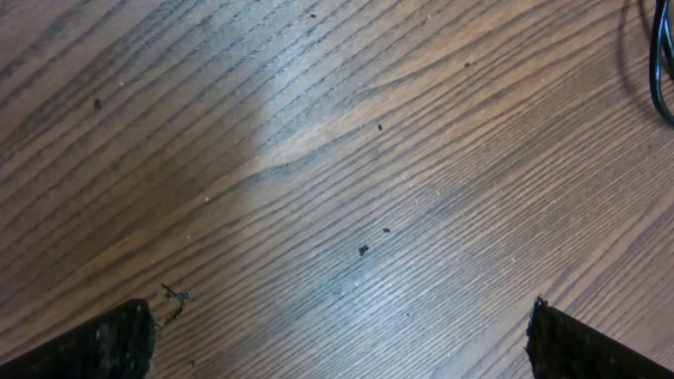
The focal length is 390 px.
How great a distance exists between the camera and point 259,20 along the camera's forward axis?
16.7 cm

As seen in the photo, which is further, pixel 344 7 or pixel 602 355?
pixel 344 7

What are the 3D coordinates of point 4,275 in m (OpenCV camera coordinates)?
(-0.139, 0.036, 0.164)

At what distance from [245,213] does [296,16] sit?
9.2 cm

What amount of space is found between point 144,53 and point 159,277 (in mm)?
99

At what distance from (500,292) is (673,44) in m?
0.18

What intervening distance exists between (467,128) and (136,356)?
177 millimetres

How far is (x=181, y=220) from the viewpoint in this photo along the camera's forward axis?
17.7cm

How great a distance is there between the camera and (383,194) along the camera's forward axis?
0.20 metres

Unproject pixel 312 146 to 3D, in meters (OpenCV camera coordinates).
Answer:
(-0.012, -0.020, 0.185)

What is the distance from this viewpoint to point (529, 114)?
21.1 cm

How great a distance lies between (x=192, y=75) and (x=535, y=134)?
0.595ft

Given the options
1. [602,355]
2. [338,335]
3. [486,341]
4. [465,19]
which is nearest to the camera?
[602,355]

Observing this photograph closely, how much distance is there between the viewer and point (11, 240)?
0.16m

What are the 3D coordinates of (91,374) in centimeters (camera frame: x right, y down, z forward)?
(-4.7, 3.5, 7.5)

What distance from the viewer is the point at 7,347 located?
171mm

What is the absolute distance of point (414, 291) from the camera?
0.22 meters

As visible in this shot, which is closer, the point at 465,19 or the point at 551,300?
the point at 465,19

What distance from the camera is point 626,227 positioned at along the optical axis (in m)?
0.25

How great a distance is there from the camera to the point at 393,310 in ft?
0.71

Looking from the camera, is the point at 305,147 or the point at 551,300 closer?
the point at 305,147

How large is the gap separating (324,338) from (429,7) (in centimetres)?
17.7

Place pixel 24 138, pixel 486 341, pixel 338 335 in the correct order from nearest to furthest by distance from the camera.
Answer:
pixel 24 138
pixel 338 335
pixel 486 341
